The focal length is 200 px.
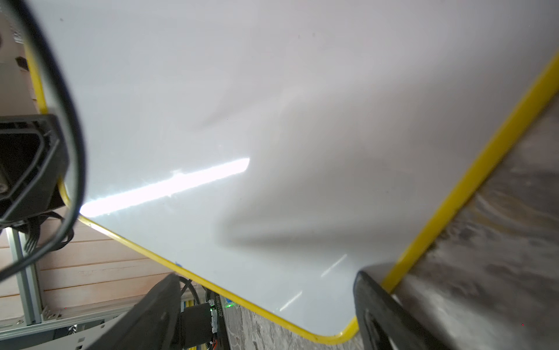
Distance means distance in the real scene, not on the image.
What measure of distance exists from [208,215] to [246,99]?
0.196ft

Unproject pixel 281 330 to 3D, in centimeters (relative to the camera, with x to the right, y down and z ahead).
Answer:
(1.3, 13.9, 18.4)

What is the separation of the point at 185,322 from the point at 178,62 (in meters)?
0.404

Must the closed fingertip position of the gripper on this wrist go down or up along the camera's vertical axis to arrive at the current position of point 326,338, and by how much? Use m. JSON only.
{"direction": "down", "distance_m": 0.041}

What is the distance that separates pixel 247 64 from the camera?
7.1 cm

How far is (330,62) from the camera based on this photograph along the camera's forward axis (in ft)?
0.210

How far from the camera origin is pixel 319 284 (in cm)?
10.8

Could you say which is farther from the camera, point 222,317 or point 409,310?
point 222,317

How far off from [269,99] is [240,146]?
0.022m

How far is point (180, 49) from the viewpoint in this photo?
75mm

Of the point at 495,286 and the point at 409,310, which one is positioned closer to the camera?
the point at 495,286

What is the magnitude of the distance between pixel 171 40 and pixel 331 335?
15.9 centimetres

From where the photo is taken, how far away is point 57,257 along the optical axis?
1.751ft

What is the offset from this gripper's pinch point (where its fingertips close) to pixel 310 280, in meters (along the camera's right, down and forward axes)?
(0.023, 0.005, 0.014)

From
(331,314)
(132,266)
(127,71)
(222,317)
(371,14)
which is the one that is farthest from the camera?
(132,266)

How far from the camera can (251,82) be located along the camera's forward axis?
2.86 inches

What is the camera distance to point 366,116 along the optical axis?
67mm

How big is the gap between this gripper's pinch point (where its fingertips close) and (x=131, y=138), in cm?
9.4

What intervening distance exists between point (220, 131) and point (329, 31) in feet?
0.168

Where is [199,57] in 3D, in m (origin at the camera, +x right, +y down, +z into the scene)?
(-0.026, -0.040, 0.074)

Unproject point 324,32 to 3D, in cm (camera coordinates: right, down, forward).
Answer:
(1.8, -4.2, 6.2)

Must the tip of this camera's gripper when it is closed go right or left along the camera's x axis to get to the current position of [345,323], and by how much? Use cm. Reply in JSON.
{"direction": "right", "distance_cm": 4.1}

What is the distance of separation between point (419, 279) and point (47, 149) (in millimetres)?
185

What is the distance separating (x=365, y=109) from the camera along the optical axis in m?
0.066

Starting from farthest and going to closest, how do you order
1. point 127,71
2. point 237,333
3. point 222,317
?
point 222,317
point 237,333
point 127,71

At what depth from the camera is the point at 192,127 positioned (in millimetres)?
85

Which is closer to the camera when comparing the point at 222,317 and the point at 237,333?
the point at 237,333
